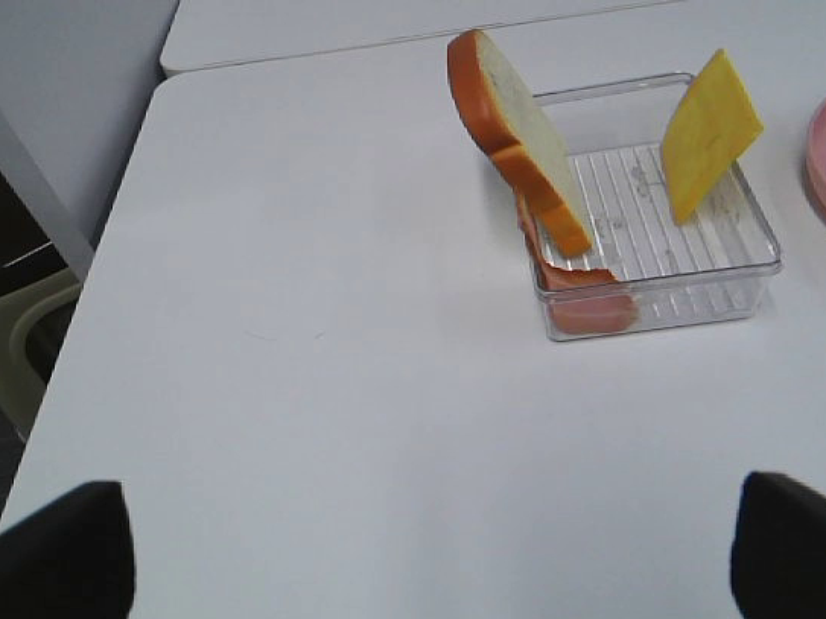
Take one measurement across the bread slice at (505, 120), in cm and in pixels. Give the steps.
Actual span ≈ 15.0 cm
Endpoints: (451, 42), (591, 245)
Apparent span = sqrt((591 - 451)^2 + (245 - 42)^2) = 247 px
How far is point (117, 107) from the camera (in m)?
0.643
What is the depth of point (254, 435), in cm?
43.2
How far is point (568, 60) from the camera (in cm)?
63.9
